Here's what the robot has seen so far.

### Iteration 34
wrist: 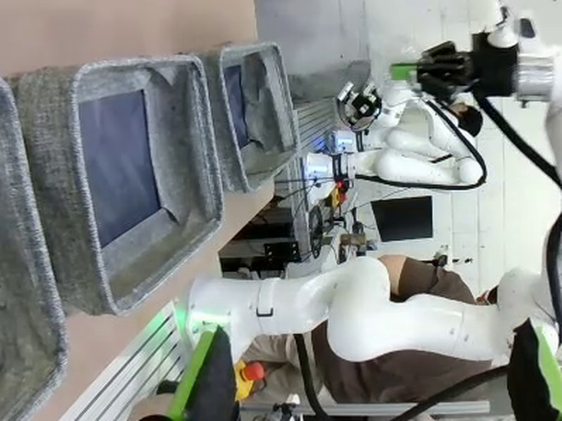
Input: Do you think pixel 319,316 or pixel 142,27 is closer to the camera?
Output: Pixel 142,27.
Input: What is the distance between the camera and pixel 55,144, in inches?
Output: Roughly 14.9 inches.

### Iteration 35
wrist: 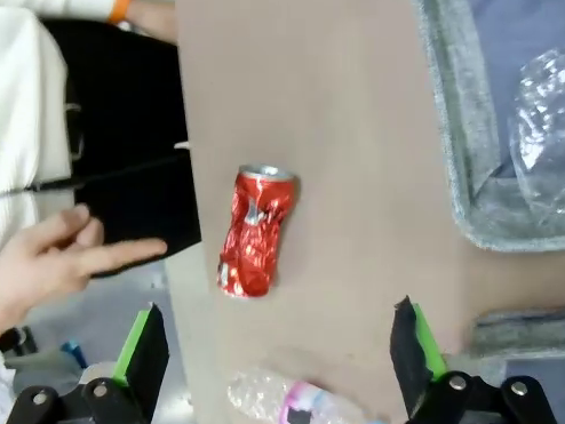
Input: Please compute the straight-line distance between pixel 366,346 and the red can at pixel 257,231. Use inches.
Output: Roughly 5.9 inches.
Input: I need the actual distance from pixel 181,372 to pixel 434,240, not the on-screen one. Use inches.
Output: Roughly 77.8 inches.

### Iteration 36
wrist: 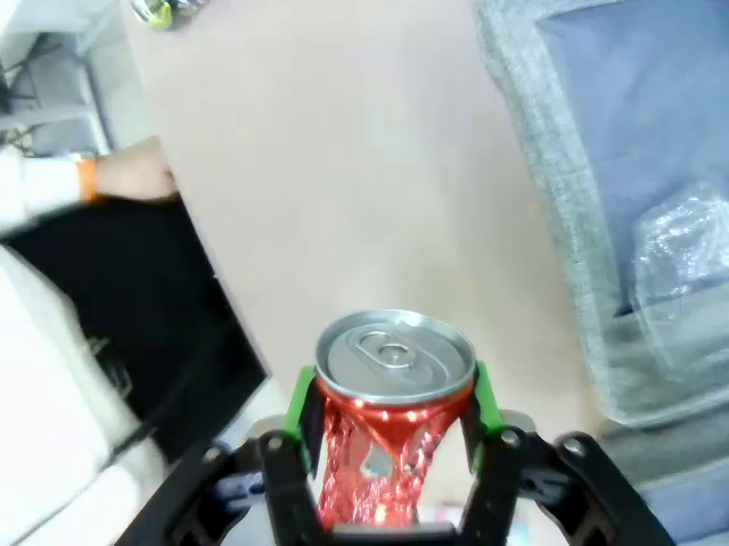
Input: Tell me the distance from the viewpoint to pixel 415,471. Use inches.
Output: Roughly 5.1 inches.
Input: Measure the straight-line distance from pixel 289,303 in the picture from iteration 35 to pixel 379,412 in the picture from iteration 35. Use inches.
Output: Roughly 5.6 inches.
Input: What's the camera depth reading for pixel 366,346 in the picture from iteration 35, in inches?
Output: Roughly 14.6 inches.

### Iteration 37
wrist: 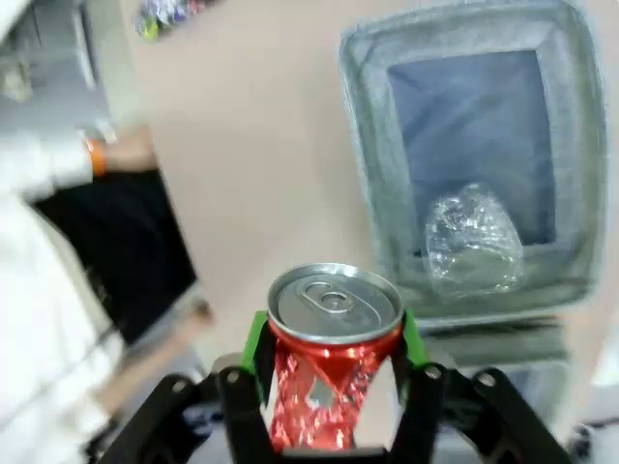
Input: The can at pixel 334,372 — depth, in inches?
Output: Roughly 4.8 inches.
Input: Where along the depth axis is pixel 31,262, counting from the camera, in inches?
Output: Roughly 13.1 inches.
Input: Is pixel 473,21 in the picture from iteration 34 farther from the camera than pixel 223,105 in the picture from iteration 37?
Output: Yep.
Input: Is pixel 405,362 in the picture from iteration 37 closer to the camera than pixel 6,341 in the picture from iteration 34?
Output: Yep.
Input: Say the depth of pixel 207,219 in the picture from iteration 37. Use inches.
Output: Roughly 18.0 inches.
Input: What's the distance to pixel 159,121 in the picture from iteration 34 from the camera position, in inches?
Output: Roughly 25.2 inches.
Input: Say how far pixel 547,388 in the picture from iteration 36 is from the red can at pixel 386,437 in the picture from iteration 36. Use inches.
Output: Roughly 9.2 inches.
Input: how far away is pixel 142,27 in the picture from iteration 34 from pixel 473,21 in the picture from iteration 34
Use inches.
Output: Roughly 126.7 inches.
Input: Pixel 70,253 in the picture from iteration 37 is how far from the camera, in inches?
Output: Roughly 15.2 inches.
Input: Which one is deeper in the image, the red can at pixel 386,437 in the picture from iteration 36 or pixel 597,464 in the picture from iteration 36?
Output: The red can at pixel 386,437 in the picture from iteration 36.
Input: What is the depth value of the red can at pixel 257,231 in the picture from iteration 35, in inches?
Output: Roughly 14.8 inches.
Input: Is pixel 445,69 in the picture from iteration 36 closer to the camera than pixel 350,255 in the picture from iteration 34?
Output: Yep.
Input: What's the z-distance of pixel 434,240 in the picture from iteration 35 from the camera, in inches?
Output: Roughly 12.9 inches.
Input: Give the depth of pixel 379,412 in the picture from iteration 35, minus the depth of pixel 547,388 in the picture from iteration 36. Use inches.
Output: 2.5 inches.
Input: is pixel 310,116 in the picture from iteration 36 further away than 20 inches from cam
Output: Nope.
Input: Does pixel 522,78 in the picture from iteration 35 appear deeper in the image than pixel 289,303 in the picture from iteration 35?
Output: Nope.
